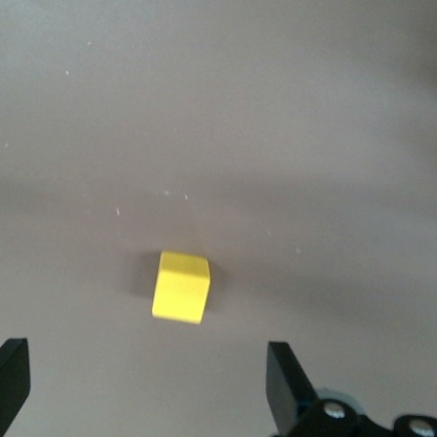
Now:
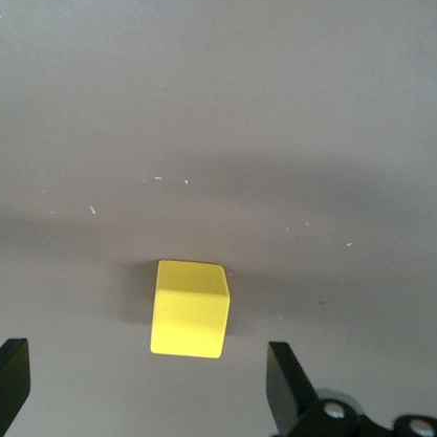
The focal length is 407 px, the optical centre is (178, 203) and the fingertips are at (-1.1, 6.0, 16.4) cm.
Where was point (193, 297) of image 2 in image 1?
[185, 276]
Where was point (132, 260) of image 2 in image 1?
[141, 249]
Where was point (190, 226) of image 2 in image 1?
[186, 228]
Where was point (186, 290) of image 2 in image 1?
[180, 272]
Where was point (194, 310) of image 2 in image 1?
[185, 286]
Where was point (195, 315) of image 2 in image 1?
[185, 290]
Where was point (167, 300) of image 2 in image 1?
[166, 277]
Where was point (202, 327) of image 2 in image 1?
[190, 299]
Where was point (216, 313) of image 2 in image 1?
[200, 290]
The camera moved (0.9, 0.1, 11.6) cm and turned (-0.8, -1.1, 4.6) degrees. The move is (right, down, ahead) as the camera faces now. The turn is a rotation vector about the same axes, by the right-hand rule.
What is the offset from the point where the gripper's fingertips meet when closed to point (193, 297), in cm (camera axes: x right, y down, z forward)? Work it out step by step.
In image 1: (185, 276)
Lens distortion: small
Corrected for the turn = (185, 276) rotated by (0.8, 1.1, -4.6) degrees = (198, 269)
Shift in y = 269 - 297 = -28 px
Pixels from centre = 269 - 203 = 66 px
Depth = (focal length · move down - pixels from centre · move ahead) / shift = (407 · 0.1 - 66 · 11.6) / (-28) = (40.7 - 765.6) / (-28) = -724.9 / (-28) = 25.9 cm
Right of the camera = (x - centre x) · depth / focal length = (193 - 178) · 25.9 / 407 = 1.0 cm
Down from the camera = (y - centre y) · depth / focal length = (297 - 203) · 25.9 / 407 = 6.0 cm
From the fingertips = (right, down, depth) - fingertips = (1.0, 6.0, 25.9) - (-1.1, 6.0, 16.4) = (2.1, 0.0, 9.5) cm
Between the fingers? no
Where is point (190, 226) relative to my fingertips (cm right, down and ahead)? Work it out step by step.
In image 1: (186, 228)
Lens distortion: small
Corrected for the turn = (186, 228) rotated by (0.8, 1.1, -4.6) degrees = (196, 221)
Shift in x = 196 - 190 = 6 px, too small to triangulate
Estimated depth ≈ 30.2 cm
Right of the camera = (x - centre x) · depth / focal length = (190 - 178) · 30.2 / 407 = 0.9 cm
Down from the camera = (y - centre y) · depth / focal length = (226 - 203) · 30.2 / 407 = 1.7 cm
From the fingertips = (right, down, depth) - fingertips = (0.9, 1.7, 30.2) - (-1.1, 6.0, 16.4) = (2.0, -4.3, 13.8) cm
Between the fingers? no
